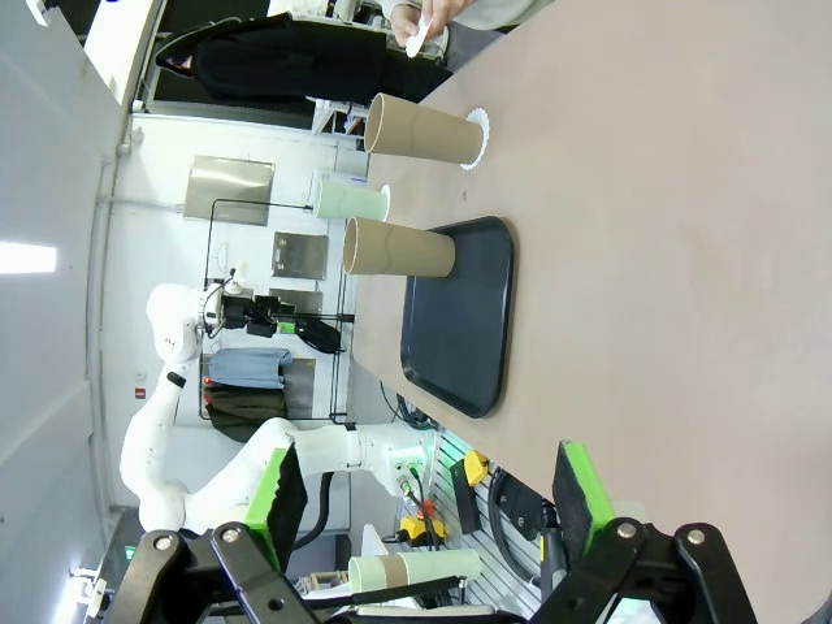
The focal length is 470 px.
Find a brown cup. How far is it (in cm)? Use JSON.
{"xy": [380, 247], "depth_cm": 65.0}
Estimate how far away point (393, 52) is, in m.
2.313
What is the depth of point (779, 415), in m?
0.246
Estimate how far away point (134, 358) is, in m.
3.821
